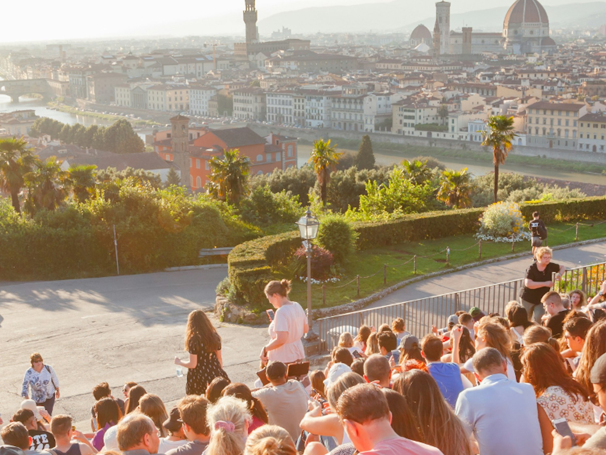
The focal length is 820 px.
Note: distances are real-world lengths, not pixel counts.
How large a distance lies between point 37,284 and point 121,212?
3786 mm

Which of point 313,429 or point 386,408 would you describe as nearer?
point 386,408

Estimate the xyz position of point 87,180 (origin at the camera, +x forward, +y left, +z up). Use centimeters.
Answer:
(3403, 894, 191)

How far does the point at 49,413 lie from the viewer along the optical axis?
1058 centimetres

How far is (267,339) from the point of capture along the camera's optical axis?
1739 centimetres

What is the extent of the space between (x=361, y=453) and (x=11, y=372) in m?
12.8

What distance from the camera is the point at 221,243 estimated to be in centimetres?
2783

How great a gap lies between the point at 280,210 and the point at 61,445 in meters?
25.0

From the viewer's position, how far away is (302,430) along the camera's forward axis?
6.19 m

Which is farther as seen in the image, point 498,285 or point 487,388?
point 498,285

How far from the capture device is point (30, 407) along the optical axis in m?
7.90

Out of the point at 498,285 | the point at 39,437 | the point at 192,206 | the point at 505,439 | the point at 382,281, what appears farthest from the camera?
the point at 192,206

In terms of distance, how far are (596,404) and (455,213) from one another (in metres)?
22.0

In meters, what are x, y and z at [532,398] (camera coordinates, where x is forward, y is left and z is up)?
(4.99, -1.40, -1.05)

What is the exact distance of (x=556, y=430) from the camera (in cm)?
524

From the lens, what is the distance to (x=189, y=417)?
572cm

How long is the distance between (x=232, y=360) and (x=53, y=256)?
1203 cm

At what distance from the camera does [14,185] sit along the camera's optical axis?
3219 cm

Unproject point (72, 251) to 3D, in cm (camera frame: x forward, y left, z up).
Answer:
(2613, 739, -77)

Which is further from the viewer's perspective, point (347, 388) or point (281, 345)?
point (281, 345)

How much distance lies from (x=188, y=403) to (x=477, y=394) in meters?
2.08

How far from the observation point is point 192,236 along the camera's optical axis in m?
27.1

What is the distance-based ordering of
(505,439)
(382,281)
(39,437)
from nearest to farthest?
(505,439)
(39,437)
(382,281)
